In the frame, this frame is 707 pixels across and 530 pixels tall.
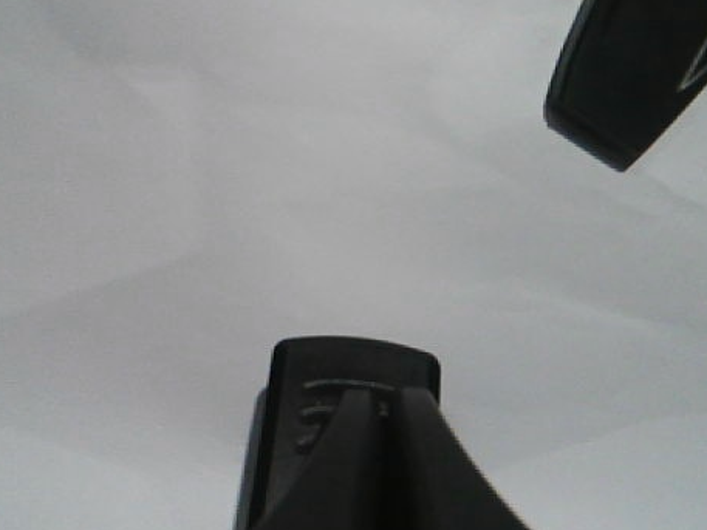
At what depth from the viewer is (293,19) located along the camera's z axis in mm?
258

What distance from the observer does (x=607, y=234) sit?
0.22 m

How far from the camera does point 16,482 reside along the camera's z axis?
177 millimetres

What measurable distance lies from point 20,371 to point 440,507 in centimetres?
13.8

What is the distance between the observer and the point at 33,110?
231 millimetres

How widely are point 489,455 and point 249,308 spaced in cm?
7.1

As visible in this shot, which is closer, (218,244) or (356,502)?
(356,502)

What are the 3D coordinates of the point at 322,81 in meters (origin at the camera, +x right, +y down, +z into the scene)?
(-0.010, -0.058, 0.241)

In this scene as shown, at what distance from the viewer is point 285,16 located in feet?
0.85

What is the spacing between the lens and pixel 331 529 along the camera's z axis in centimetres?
7.9

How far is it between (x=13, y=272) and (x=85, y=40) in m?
0.09

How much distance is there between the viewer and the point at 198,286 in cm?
20.0

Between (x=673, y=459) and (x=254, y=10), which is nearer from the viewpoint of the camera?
(x=673, y=459)

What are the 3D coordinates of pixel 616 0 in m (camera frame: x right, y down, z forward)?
(0.051, -0.051, 0.146)

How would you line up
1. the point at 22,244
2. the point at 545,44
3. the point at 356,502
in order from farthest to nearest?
the point at 545,44, the point at 22,244, the point at 356,502

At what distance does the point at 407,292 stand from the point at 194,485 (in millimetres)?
72

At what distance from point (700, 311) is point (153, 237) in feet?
0.49

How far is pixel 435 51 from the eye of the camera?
25.0 cm

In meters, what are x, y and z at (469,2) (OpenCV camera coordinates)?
(0.040, -0.091, 0.262)

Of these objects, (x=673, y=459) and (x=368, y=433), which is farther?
(x=673, y=459)

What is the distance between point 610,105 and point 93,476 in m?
0.14

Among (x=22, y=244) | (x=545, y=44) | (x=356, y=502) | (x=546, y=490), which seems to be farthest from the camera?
(x=545, y=44)

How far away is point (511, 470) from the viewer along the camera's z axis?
0.605ft
